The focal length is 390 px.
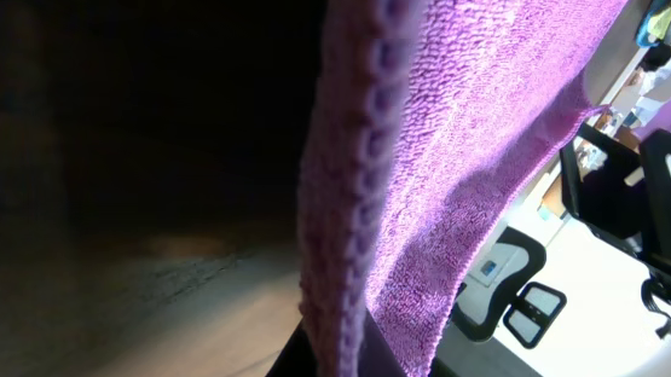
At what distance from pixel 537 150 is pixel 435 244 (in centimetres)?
10.9

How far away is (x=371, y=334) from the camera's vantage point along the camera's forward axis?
74 millimetres

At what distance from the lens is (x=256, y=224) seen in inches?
3.05

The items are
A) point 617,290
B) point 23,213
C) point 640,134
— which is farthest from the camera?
point 617,290

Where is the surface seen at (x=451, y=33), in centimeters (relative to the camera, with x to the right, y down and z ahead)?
(2.6, -3.5, 8.8)

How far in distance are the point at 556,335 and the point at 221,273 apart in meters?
2.459

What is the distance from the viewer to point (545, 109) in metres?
0.251

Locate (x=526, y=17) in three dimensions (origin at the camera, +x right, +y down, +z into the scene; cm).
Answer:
(6.1, -5.5, 12.4)

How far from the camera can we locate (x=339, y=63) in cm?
5.5

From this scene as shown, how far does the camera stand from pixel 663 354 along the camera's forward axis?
195.1 centimetres

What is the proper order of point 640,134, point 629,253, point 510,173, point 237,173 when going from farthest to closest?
point 640,134 > point 629,253 > point 510,173 > point 237,173

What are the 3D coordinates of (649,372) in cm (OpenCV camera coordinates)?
(157.2, 92.2, 197.3)

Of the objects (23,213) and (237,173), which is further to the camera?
(237,173)

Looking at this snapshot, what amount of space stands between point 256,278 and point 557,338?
96.62 inches

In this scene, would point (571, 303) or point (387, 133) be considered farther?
point (571, 303)

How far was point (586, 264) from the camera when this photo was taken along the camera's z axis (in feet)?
6.661

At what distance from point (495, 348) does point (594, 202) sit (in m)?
1.920

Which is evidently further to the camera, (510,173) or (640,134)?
(640,134)

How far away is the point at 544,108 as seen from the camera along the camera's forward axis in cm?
24.8

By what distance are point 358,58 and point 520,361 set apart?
7.506 feet

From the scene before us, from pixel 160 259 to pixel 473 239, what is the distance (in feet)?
0.555

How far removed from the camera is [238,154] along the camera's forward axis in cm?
6.1

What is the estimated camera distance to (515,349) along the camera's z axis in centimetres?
204.8
